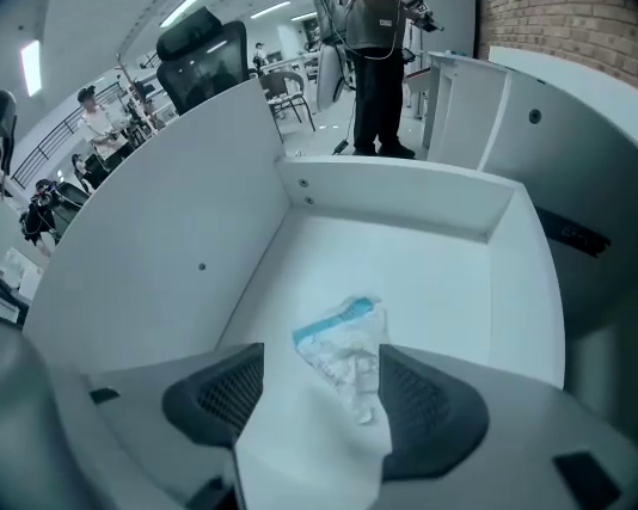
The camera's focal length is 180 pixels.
Does point 169,348 or point 310,296 sit farther from the camera? -> point 310,296
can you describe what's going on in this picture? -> a gripper with two dark, textured fingers is reaching over an open white drawer that has a crumpled white item with a blue band in it. behind it is a bright indoor room with office chairs and a few people, including someone in dark trousers standing close by.
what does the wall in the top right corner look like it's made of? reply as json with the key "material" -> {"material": "brick"}
What's the depth to the open white drawer at 200,240? Answer in mm. Roughly is fine. -> 146
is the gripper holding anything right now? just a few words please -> no, nothing between the jaws
